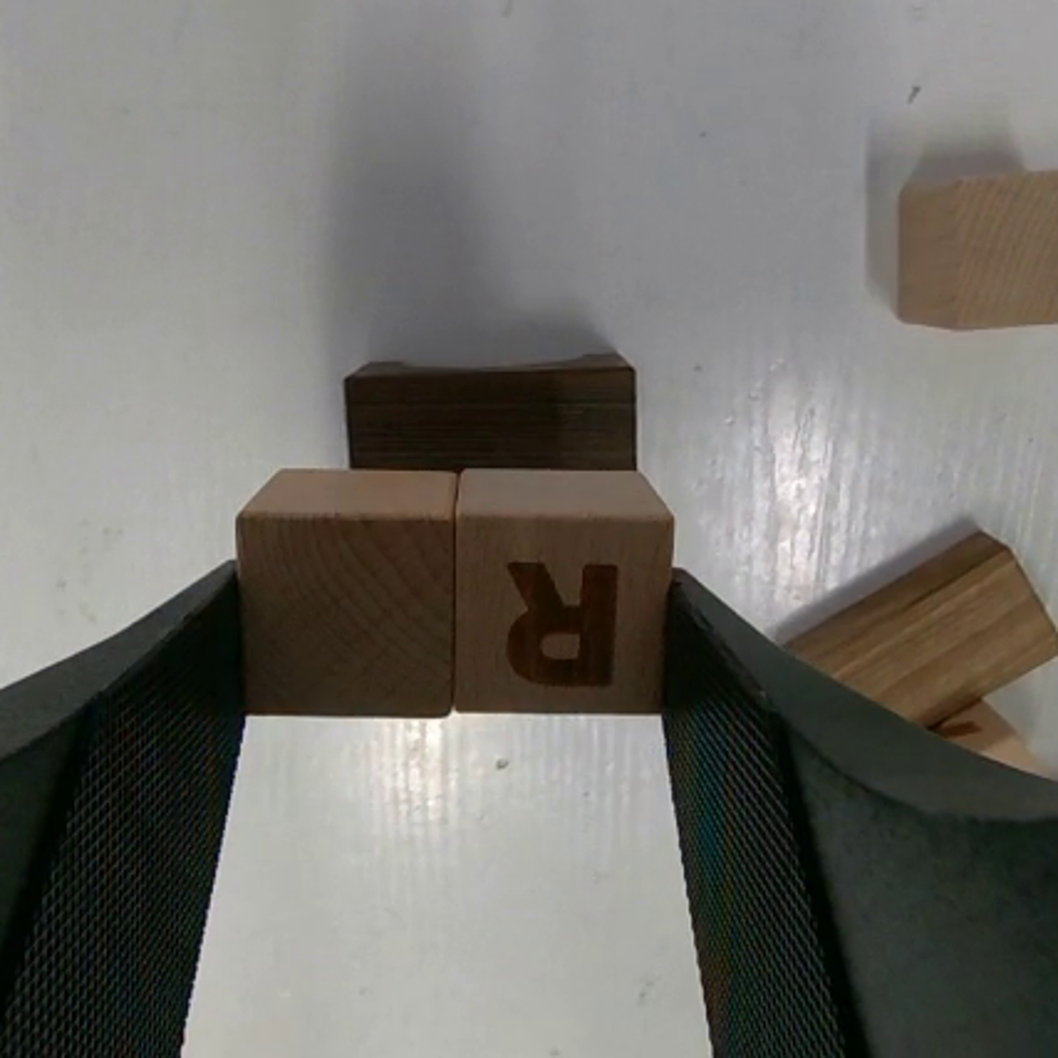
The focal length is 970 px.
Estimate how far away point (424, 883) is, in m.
0.255
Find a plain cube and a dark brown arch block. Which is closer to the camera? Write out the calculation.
Plain cube: at (348, 593), depth ~ 13.5 cm
Dark brown arch block: at (489, 415), depth ~ 19.8 cm
Compare the depths: 13.5 < 19.8
Answer: plain cube
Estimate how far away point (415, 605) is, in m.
0.136
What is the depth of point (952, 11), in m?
0.205
